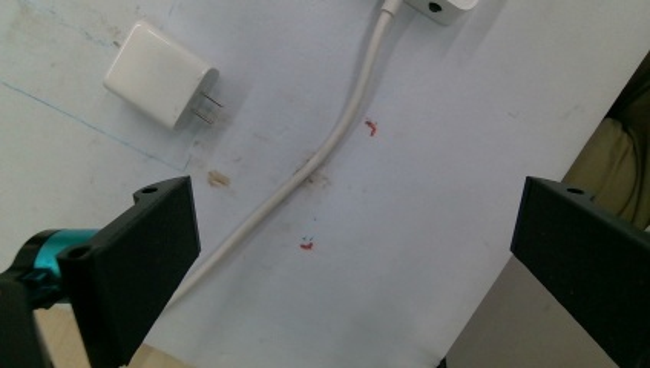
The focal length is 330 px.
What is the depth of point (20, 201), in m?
0.228
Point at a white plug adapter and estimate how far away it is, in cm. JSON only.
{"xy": [158, 75], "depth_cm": 19.3}
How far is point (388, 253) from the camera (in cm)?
24.9
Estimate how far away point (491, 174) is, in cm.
24.3
